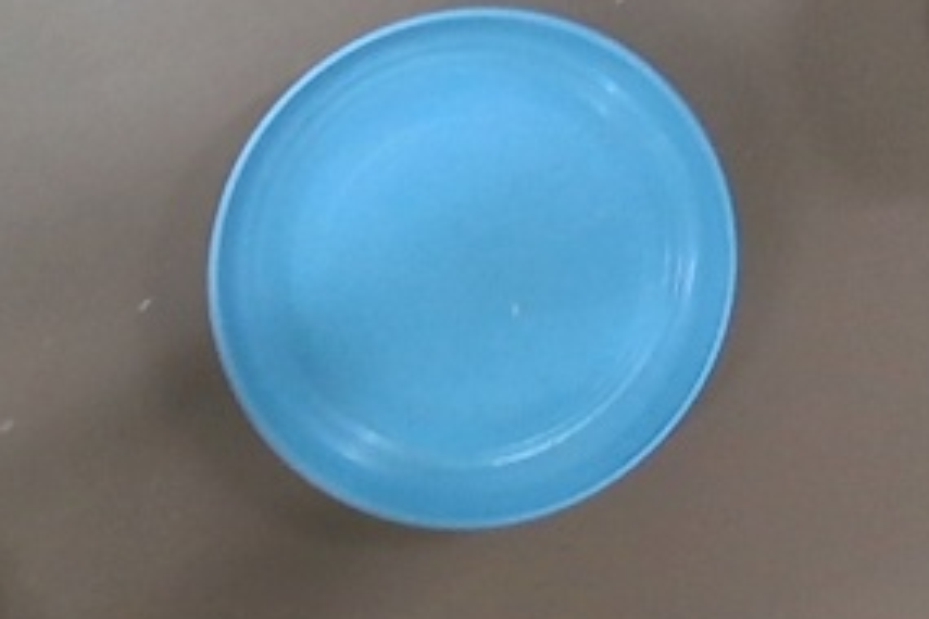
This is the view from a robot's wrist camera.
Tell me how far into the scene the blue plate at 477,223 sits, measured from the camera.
Around 48.3 cm.
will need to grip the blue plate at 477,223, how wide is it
Around 20.0 cm, I'd say.
